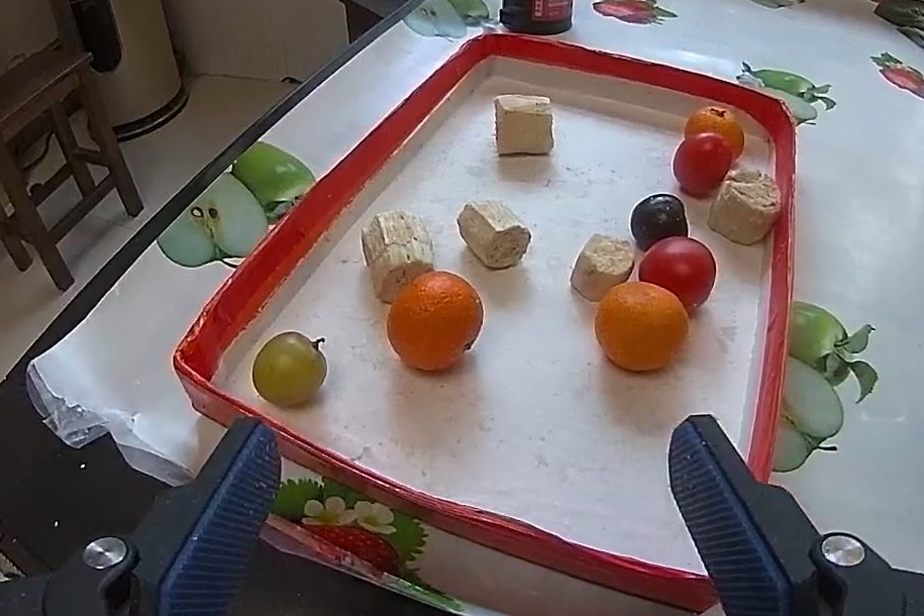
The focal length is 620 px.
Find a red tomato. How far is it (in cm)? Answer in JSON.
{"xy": [681, 264], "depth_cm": 24.2}
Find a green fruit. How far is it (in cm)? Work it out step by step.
Location: (288, 369)
Endpoints: (251, 369), (326, 369)
Apparent span = 326 - 251 = 75 px
Physical span: about 2.7 cm
Depth = focal length * physical span / apparent span = 620 * 2.7 / 75 = 22.3 cm
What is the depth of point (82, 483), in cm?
19.0
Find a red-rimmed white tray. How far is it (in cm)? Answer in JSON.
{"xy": [534, 450], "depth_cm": 21.0}
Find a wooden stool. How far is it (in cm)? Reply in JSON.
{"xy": [35, 86], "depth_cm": 114.9}
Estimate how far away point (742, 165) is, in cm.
33.6
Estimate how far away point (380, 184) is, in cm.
31.6
